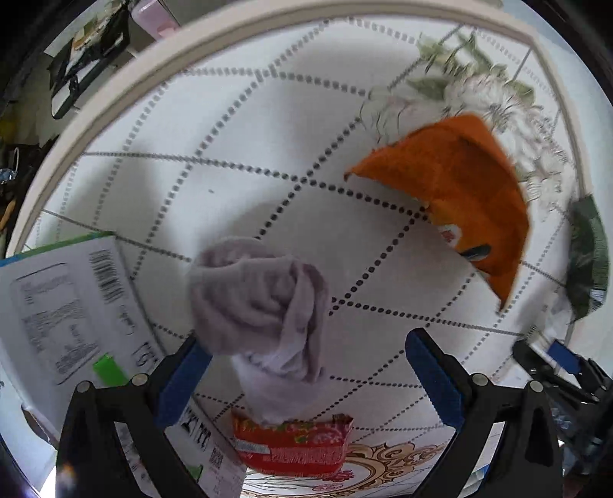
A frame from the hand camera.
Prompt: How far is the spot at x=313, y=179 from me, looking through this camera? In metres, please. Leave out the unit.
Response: 0.093

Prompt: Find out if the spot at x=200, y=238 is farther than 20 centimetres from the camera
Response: no

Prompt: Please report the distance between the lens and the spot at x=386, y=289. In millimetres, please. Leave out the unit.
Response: 103

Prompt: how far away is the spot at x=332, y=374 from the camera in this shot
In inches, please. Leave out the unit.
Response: 4.6

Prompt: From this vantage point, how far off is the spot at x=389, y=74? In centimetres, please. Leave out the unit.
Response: 7.8

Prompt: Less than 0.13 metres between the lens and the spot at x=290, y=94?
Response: yes

